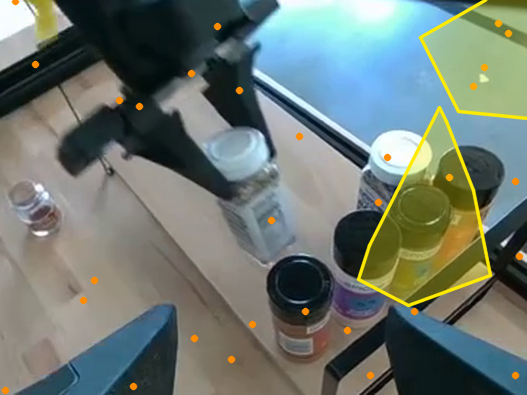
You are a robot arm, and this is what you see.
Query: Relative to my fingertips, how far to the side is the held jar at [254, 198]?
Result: 0.002 metres left
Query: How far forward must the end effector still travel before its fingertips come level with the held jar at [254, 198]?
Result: 0.222 metres
